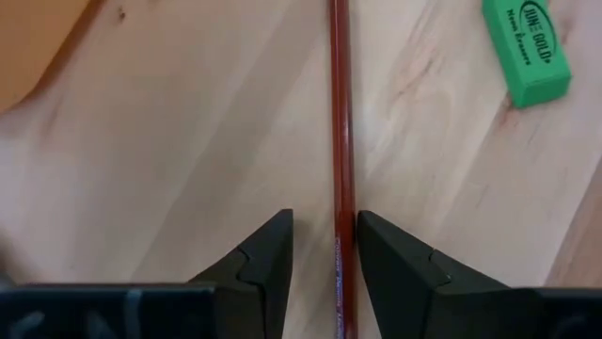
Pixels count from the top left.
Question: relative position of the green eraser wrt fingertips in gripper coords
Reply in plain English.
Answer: To get to the green eraser: 73 millimeters right, 61 millimeters up and 25 millimeters forward.

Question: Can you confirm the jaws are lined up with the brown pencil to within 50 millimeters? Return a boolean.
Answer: true

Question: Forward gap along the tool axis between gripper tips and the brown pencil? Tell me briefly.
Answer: Estimated 11 millimeters.

